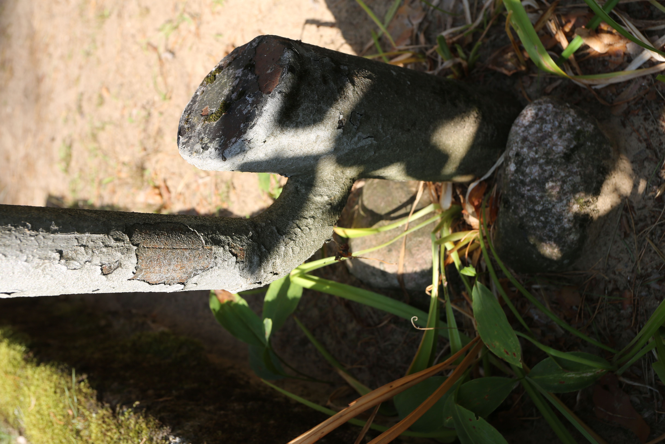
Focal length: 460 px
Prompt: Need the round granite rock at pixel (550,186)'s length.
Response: 11.8 centimeters.

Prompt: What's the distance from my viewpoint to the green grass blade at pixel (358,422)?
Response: 35.3 centimeters.

